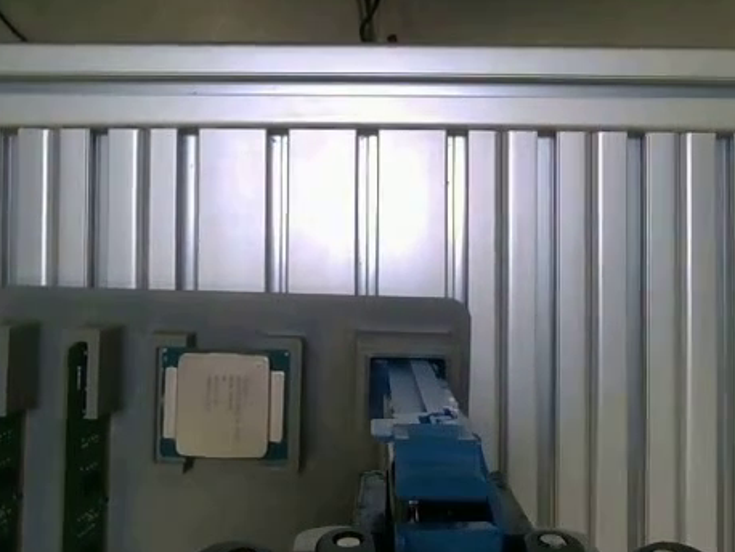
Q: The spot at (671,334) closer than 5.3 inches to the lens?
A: No
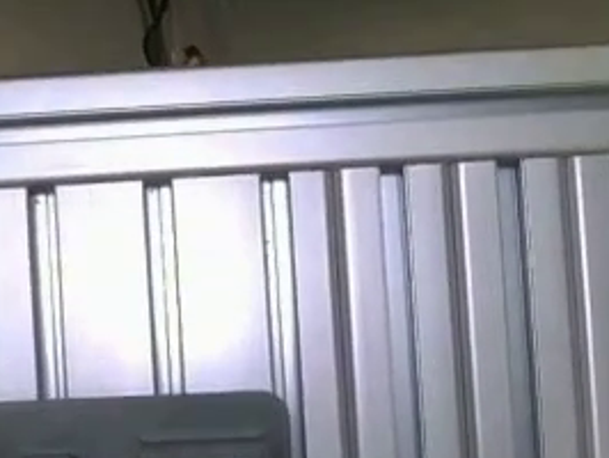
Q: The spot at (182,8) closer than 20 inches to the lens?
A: No
